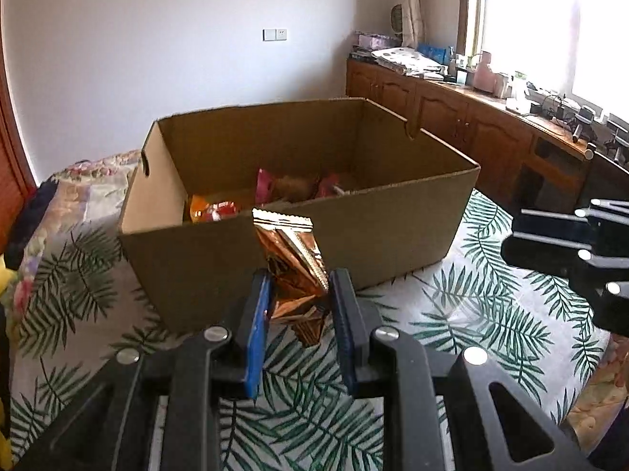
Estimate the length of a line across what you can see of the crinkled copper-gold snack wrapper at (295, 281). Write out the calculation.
True size ≈ 6.0 cm
Edge pixels: (284, 214), (307, 346)
Size in pixels = √((307 - 284)² + (346 - 214)²) = 134 px
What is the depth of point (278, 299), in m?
0.114
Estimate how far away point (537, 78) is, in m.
1.188
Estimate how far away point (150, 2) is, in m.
1.337
